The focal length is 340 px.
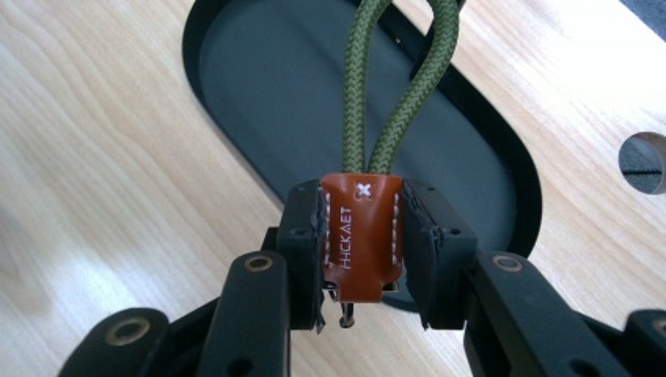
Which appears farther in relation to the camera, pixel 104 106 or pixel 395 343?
pixel 104 106

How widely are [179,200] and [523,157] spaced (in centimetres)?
25.1

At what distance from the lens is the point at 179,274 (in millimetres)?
250

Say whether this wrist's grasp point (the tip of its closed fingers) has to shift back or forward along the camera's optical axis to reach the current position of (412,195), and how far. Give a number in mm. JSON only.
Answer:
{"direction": "back", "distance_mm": 23}

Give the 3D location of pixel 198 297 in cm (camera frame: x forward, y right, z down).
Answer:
(24.8, -9.7, 8.0)

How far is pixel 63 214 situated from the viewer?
0.845ft

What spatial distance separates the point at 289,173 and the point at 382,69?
0.364ft

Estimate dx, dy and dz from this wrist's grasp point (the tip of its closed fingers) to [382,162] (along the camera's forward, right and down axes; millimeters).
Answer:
(-21, 5, -13)

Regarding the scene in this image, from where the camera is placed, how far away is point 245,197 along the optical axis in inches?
10.16

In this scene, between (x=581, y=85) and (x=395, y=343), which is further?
(x=581, y=85)

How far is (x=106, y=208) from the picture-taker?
25.8cm

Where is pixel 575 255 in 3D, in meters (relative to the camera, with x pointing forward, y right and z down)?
(0.251, 0.180, 0.050)

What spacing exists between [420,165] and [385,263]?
7.17 inches

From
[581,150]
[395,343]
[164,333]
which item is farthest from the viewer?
[581,150]

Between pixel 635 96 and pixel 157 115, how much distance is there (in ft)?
1.236

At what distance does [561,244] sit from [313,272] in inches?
9.84

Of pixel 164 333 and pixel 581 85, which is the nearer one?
pixel 164 333

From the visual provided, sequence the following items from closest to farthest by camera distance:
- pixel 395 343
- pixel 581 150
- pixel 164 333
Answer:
1. pixel 164 333
2. pixel 395 343
3. pixel 581 150

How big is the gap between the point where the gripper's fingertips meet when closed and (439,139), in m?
0.173

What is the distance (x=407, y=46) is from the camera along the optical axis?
0.270m

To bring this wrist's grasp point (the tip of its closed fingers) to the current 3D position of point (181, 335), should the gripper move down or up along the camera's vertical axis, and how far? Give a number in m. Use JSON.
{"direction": "down", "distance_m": 0.020}

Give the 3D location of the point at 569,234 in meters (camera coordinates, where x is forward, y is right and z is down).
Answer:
(0.253, 0.177, 0.035)

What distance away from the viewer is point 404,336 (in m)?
0.242

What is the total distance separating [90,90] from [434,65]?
290mm

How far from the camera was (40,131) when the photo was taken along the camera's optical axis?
267 millimetres

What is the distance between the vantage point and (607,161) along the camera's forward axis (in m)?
0.261

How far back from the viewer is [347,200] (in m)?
0.088
